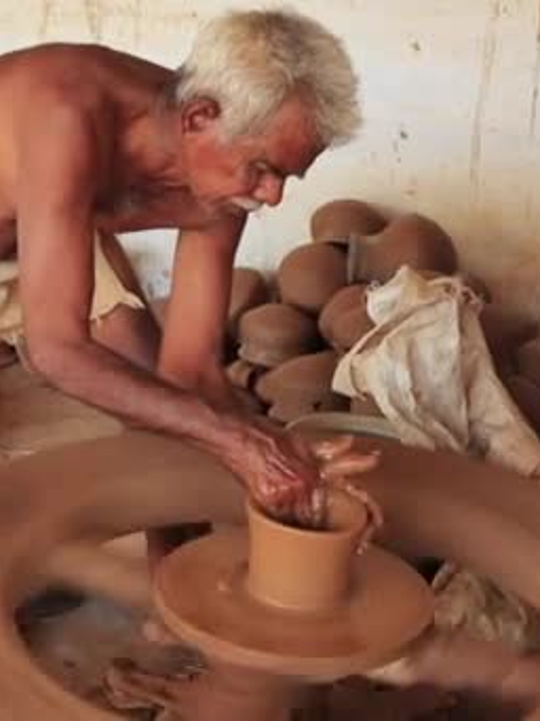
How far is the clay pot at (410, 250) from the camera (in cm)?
427.3
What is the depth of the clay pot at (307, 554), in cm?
195.0
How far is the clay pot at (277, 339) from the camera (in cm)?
428.9
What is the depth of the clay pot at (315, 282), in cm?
437.1
